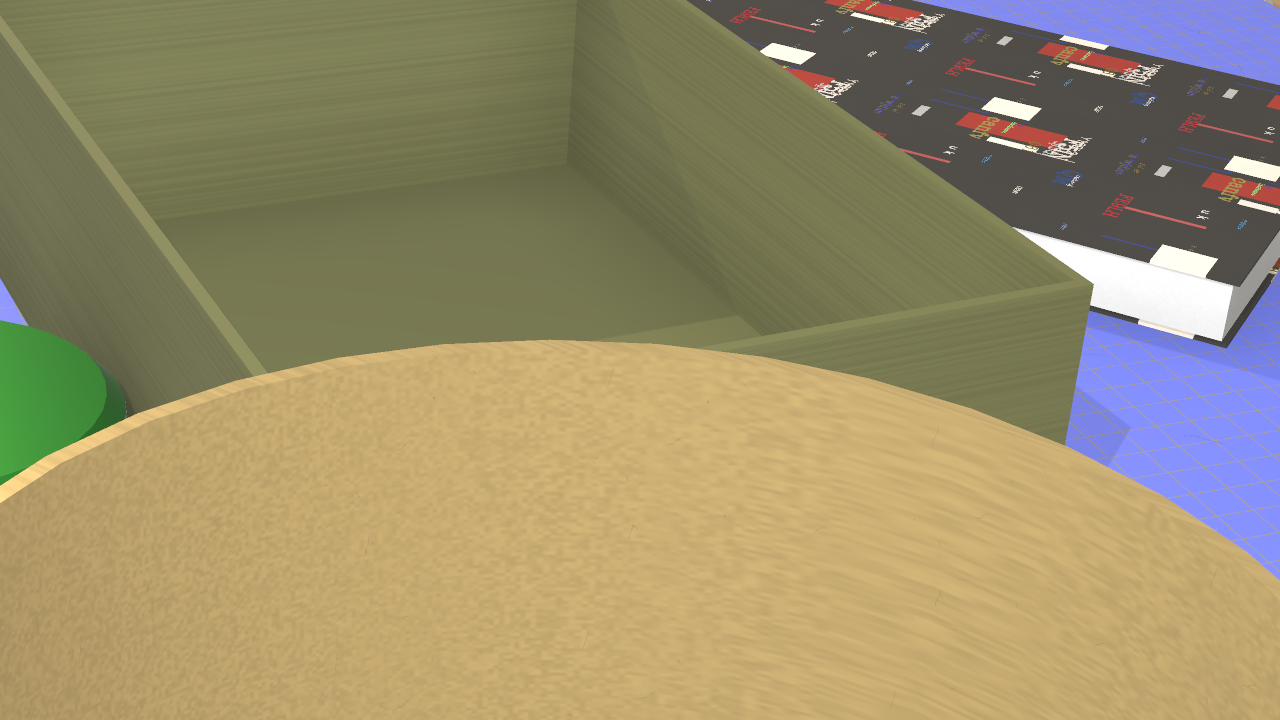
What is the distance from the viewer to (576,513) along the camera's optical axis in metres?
0.395

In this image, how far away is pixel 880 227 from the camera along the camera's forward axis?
57.4 centimetres

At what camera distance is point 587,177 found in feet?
2.352

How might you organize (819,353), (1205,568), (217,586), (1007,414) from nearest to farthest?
(1205,568), (217,586), (819,353), (1007,414)

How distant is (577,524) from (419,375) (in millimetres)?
40

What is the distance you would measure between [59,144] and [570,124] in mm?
204

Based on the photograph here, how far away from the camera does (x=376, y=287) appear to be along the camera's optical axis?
645mm

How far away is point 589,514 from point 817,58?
1.339 feet

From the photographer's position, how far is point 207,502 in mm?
365

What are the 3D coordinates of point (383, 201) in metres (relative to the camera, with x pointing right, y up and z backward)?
(-0.075, 0.046, -0.695)

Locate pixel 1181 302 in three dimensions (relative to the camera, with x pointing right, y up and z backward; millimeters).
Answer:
(151, 16, -659)

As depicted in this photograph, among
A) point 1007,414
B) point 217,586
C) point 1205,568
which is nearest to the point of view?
point 1205,568

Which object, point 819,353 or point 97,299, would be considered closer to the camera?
point 819,353

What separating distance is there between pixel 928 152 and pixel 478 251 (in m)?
0.143

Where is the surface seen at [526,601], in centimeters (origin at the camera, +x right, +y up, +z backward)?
(-1.9, -4.1, -40.1)

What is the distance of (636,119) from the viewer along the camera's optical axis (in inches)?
26.84

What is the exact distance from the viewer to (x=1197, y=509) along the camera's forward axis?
57.7 centimetres

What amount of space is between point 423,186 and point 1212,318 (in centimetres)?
23.2

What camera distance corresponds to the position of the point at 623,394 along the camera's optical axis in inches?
15.16

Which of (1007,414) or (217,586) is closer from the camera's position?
(217,586)

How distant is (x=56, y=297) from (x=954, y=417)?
28.7cm

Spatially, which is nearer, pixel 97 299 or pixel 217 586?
pixel 217 586

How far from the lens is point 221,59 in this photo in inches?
25.96
